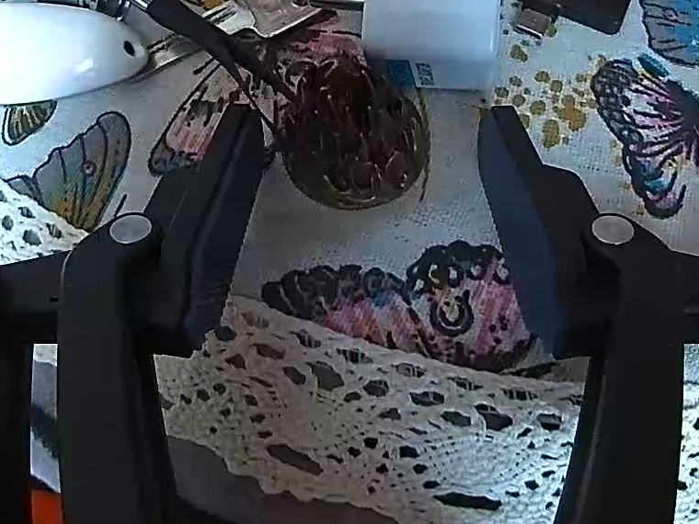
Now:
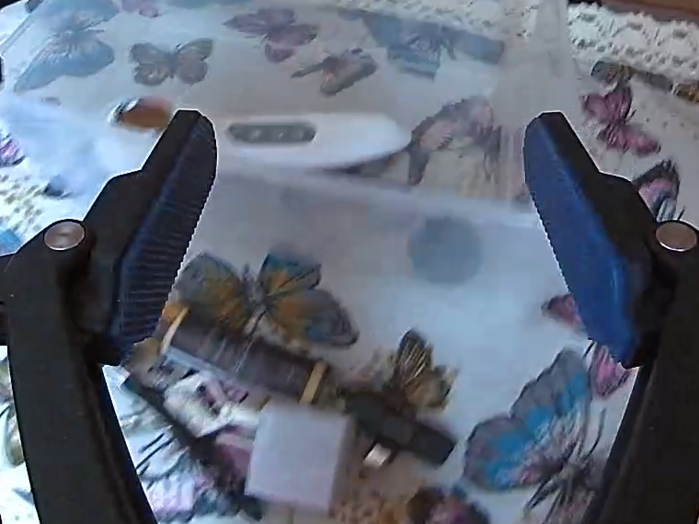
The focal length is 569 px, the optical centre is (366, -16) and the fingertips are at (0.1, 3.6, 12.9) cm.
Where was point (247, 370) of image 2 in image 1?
out of view
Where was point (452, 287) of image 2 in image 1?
out of view
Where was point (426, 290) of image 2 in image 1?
out of view
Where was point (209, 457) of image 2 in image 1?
[291, 62]
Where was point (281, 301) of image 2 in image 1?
out of view
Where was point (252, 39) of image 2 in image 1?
out of view
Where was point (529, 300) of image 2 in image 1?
out of view
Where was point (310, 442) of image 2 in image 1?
out of view
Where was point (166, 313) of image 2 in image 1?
out of view
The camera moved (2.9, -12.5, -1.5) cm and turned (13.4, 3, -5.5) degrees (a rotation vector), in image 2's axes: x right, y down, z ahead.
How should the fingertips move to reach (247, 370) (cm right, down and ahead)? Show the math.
Match in image 1: out of view, so can't triangulate
Estimated depth ≈ 17.5 cm
Right of the camera ≈ -4.5 cm
Down from the camera ≈ 14.5 cm
From the fingertips = (right, down, depth) − fingertips = (-4.5, 14.5, 17.5) − (0.1, 3.6, 12.9) = (-4.6, 10.9, 4.6) cm
Between the fingers? no
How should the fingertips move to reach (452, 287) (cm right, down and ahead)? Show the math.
Match in image 1: out of view, so can't triangulate
Estimated depth ≈ 21.7 cm
Right of the camera ≈ 3.7 cm
Down from the camera ≈ 13.0 cm
From the fingertips = (right, down, depth) − fingertips = (3.7, 13.0, 21.7) − (0.1, 3.6, 12.9) = (3.6, 9.4, 8.8) cm
Between the fingers? no
